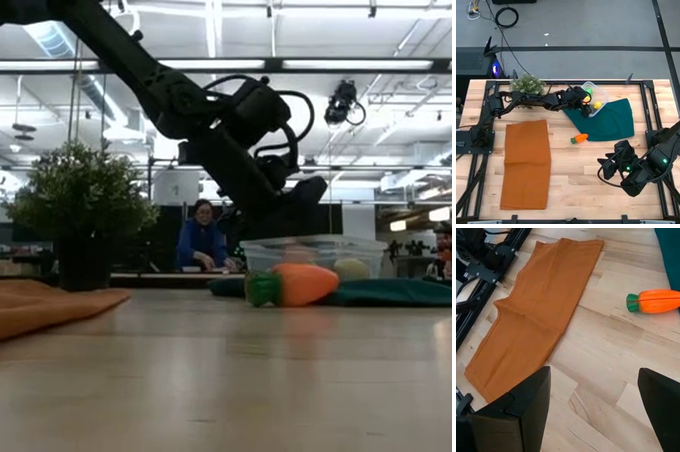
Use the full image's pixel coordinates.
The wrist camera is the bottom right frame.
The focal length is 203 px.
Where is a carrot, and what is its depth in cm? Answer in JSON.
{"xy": [659, 300], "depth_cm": 31.4}
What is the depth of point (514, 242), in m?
0.62
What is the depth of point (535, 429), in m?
0.08
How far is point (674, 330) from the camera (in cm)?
32.1
